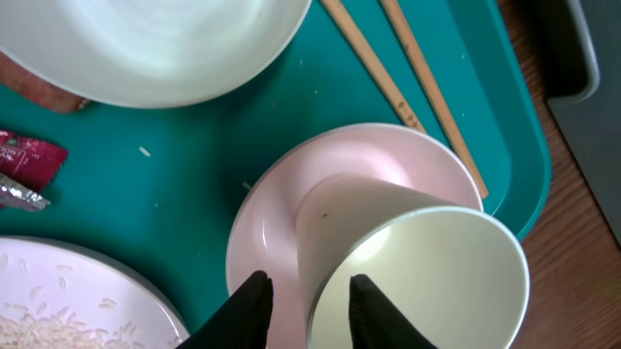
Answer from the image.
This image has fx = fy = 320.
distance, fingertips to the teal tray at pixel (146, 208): 108 mm
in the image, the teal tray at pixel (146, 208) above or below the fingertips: above
